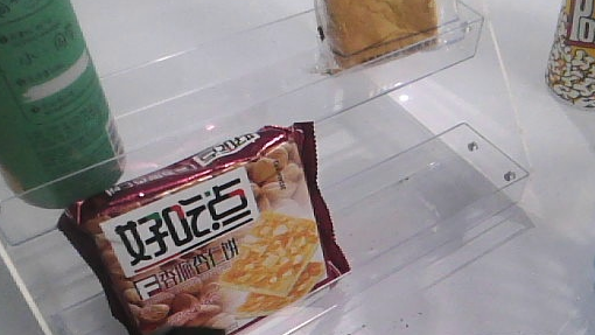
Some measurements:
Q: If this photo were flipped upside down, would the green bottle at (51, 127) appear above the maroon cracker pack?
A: no
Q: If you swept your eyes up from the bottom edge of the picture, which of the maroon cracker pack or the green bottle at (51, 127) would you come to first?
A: the maroon cracker pack
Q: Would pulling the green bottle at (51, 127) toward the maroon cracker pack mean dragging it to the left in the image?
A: no
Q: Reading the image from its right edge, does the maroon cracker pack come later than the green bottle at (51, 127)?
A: no
